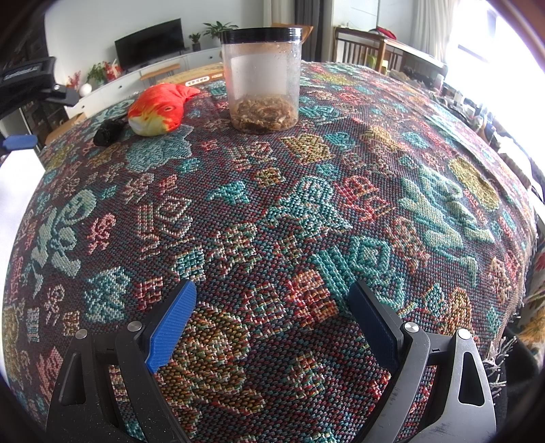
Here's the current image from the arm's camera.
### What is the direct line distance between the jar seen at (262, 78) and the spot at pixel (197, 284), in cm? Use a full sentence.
As the crow flies, the jar seen at (262, 78) to the spot at pixel (197, 284) is 18.7 cm.

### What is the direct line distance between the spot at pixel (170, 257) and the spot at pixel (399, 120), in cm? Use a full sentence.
As the crow flies, the spot at pixel (170, 257) to the spot at pixel (399, 120) is 36.1 cm.

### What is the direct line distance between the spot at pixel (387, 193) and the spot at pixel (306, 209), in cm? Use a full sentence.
As the crow flies, the spot at pixel (387, 193) to the spot at pixel (306, 209) is 7.7 cm.

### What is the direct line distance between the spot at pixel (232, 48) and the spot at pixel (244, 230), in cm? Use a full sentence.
As the crow flies, the spot at pixel (232, 48) to the spot at pixel (244, 230) is 17.1 cm.

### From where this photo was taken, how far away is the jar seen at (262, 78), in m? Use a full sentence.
The jar seen at (262, 78) has a depth from the camera of 0.168 m.

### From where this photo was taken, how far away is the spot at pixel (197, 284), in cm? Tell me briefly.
The depth of the spot at pixel (197, 284) is 11.8 cm.

